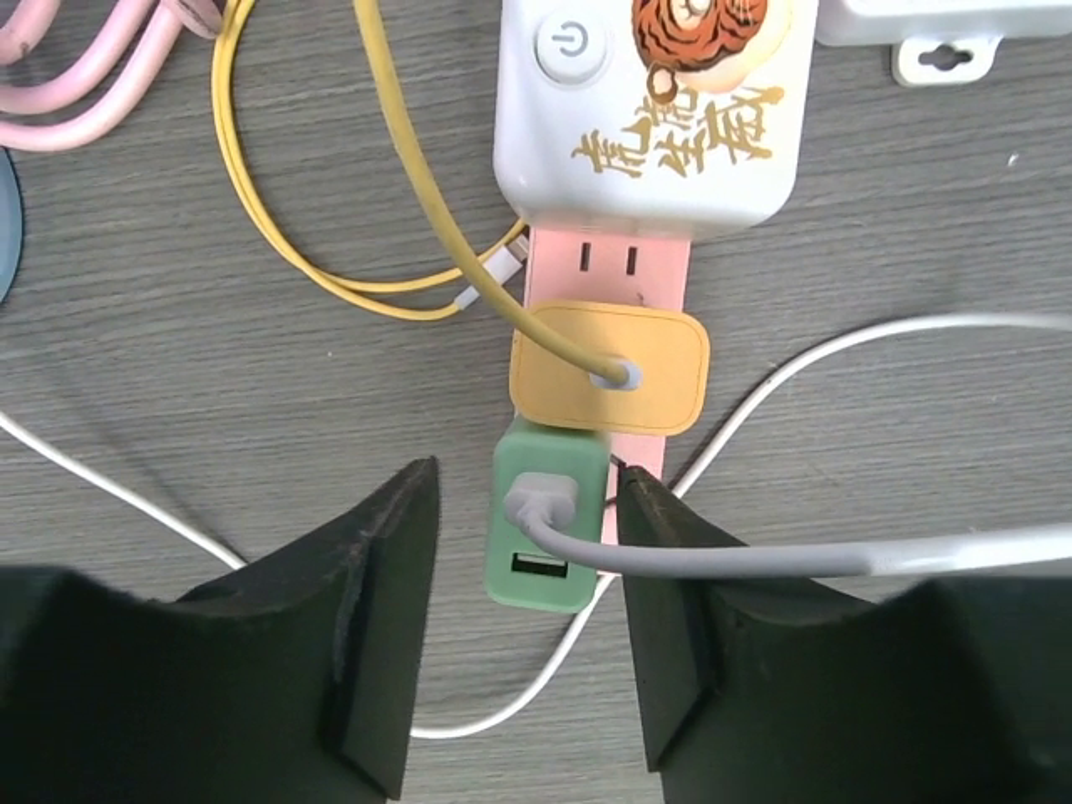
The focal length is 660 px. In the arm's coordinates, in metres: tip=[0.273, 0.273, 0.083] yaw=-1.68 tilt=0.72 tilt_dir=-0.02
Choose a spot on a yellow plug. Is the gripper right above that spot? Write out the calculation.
Yellow plug: at (607, 365)
Spot straight below the gripper: (526, 480)
Gap right in the image ≈ 0.017 m
Gap up in the image ≈ 0.028 m
Image right, in the arm's axes = (cos(yaw), sin(yaw)) = (cos(-1.68), sin(-1.68)) = (-0.109, -0.994)
Image up, in the arm's axes = (-sin(yaw), cos(yaw)) = (0.994, -0.109)
Move = gap right × image right + gap up × image up = 0.017 × (-0.109, -0.994) + 0.028 × (0.994, -0.109) = (0.026, -0.020) m
Goal = tip + move = (0.273, 0.273) + (0.026, -0.020) = (0.299, 0.253) m
Length of the move = √(0.026² + (-0.020)²) = 0.033 m
Lined up (within 0.02 m)? 0.033 ≥ 0.02, so no
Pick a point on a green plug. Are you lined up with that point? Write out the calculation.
Green plug: at (535, 568)
Spot straight below the gripper: (526, 480)
Gap right in the image ≈ 0.002 m
Gap up in the image ≈ -0.019 m
Image right, in the arm's axes = (cos(yaw), sin(yaw)) = (cos(-1.68), sin(-1.68)) = (-0.109, -0.994)
Image up, in the arm's axes = (-sin(yaw), cos(yaw)) = (0.994, -0.109)
Move = gap right × image right + gap up × image up = 0.002 × (-0.109, -0.994) + (-0.019) × (0.994, -0.109) = (-0.019, 0.000) m
Goal = tip + move = (0.273, 0.273) + (-0.019, 0.000) = (0.254, 0.273) m
Length of the move = √((-0.019)² + 0.000²) = 0.019 m
Lined up (within 0.02 m)? 0.019 < 0.02, so yes
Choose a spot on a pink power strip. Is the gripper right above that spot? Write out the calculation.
Pink power strip: at (600, 260)
Spot straight below the gripper: (526, 480)
Gap right in the image ≈ 0.016 m
Gap up in the image ≈ 0.051 m
Image right, in the arm's axes = (cos(yaw), sin(yaw)) = (cos(-1.68), sin(-1.68)) = (-0.109, -0.994)
Image up, in the arm's axes = (-sin(yaw), cos(yaw)) = (0.994, -0.109)
Move = gap right × image right + gap up × image up = 0.016 × (-0.109, -0.994) + 0.051 × (0.994, -0.109) = (0.049, -0.021) m
Goal = tip + move = (0.273, 0.273) + (0.049, -0.021) = (0.322, 0.252) m
Length of the move = √(0.049² + (-0.021)²) = 0.053 m
Lined up (within 0.02 m)? 0.053 ≥ 0.02, so no
